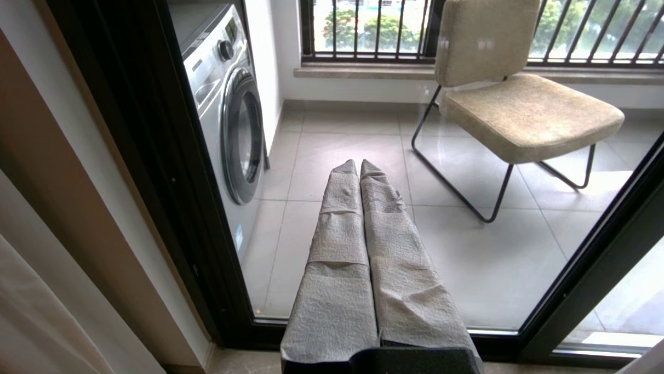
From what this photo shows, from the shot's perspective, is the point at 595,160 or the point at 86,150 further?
the point at 595,160

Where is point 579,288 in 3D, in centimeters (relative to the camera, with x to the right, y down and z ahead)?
(58.2, 23.8, 83.2)

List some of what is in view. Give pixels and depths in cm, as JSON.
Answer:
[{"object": "balcony door", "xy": [140, 128], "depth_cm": 62.1}]

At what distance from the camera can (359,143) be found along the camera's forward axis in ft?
6.457

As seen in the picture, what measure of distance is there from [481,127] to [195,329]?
1.241 m

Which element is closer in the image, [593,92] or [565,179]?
[565,179]

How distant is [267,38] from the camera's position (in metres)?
1.734

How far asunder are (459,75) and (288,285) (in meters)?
1.183

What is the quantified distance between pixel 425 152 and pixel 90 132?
5.293ft

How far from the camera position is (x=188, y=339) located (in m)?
0.920

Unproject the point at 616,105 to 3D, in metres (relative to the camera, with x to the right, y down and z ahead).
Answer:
(1.693, -0.483, 2.136)

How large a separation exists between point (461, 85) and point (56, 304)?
165.2cm

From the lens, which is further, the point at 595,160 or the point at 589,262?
the point at 595,160

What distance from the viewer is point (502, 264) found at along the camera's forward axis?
1406 millimetres

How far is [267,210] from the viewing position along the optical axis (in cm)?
159.6

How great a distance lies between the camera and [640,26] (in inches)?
77.58

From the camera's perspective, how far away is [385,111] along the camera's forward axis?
219.8cm

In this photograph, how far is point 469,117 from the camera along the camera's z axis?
4.878ft
